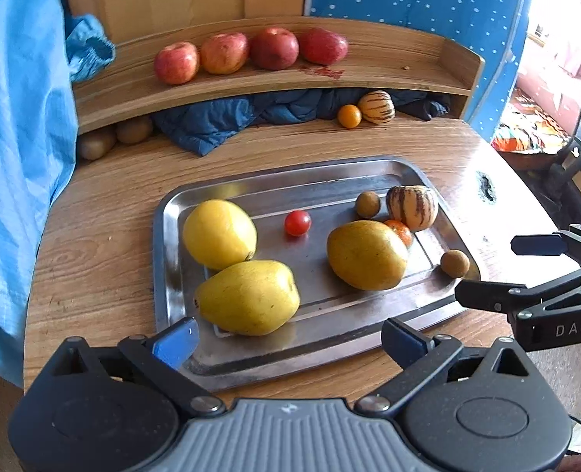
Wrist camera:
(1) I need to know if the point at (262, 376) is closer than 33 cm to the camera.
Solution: Yes.
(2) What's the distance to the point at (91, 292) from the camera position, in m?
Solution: About 0.219 m.
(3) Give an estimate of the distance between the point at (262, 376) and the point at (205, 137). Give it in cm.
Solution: About 28.0 cm.
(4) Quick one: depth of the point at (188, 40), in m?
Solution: About 0.321 m.
